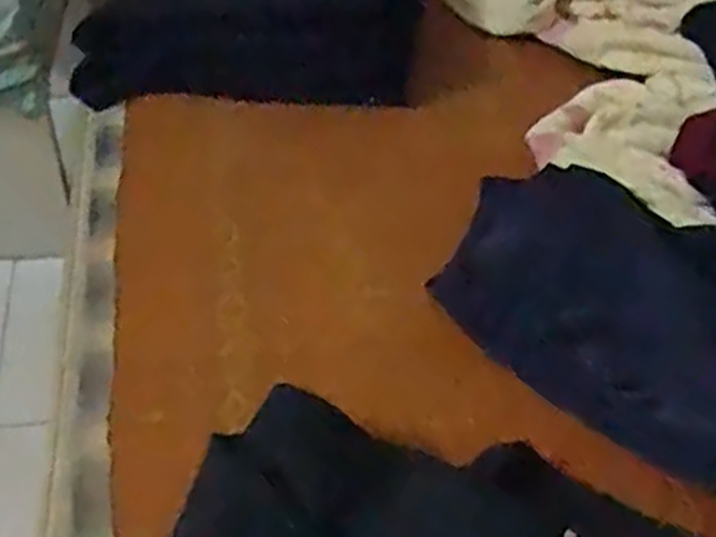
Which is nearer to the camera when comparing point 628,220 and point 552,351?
point 552,351

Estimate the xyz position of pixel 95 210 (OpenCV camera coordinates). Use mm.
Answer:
(-276, -61, 933)

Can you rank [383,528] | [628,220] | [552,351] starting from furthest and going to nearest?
[628,220] → [552,351] → [383,528]

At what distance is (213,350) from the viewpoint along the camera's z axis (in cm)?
78.4

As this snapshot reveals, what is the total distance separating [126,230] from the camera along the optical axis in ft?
2.834

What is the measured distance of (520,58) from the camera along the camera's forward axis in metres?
1.173

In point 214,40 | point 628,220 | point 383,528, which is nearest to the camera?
point 383,528

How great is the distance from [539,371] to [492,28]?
568mm

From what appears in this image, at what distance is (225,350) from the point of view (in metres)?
0.785

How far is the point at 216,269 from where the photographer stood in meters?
0.837

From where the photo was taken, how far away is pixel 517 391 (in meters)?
0.787

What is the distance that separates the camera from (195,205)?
0.867 meters

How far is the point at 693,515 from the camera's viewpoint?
73.4 cm

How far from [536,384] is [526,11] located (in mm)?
591

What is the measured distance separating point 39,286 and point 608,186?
2.440ft

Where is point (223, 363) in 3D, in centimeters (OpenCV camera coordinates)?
(-11.6, 8.2, 77.7)

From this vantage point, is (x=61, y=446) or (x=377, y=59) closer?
(x=61, y=446)

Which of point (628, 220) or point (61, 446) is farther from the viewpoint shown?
point (628, 220)

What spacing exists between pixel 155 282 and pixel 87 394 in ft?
0.430

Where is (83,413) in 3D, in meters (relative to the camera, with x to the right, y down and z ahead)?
(-0.224, 0.119, 0.727)

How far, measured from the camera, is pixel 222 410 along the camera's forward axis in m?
0.754

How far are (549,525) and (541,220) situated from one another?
0.328 m

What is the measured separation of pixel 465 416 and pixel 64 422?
0.331 meters
